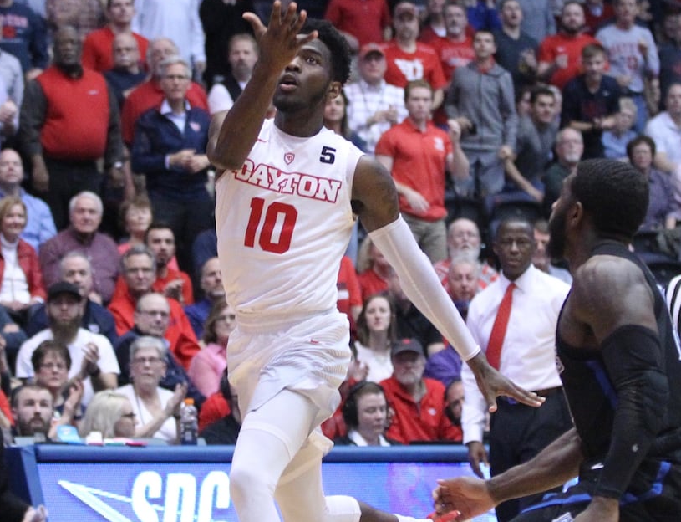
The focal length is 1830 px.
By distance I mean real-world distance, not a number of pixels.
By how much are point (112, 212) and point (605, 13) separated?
807cm

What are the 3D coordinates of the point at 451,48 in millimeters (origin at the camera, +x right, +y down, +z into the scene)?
(1148, -2192, 18995)

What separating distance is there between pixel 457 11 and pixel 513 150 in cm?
186

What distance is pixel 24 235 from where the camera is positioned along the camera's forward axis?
15.2 meters

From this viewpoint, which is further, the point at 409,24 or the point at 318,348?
the point at 409,24

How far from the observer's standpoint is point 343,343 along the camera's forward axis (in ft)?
24.9

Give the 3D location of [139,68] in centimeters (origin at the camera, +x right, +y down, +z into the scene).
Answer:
(-189, -181, 1712)

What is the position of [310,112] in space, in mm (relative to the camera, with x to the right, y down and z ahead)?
(-125, -616, 7603)

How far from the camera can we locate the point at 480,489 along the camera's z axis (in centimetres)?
638

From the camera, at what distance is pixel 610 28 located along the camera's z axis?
2045 centimetres

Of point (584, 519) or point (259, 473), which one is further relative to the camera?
point (259, 473)

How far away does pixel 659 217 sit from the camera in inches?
729

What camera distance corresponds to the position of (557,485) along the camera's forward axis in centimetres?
645

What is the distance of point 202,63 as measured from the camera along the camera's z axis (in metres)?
17.7

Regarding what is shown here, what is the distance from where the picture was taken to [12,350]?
13.8 meters

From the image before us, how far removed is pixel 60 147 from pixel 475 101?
4346mm

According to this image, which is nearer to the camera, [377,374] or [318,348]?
[318,348]

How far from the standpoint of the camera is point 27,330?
14172 mm

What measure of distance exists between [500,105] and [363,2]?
6.22ft

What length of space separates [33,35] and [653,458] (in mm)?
12115

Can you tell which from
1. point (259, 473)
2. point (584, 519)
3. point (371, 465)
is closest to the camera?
point (584, 519)

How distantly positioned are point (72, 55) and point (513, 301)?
5.97 metres

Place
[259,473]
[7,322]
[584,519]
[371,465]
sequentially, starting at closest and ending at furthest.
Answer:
1. [584,519]
2. [259,473]
3. [371,465]
4. [7,322]
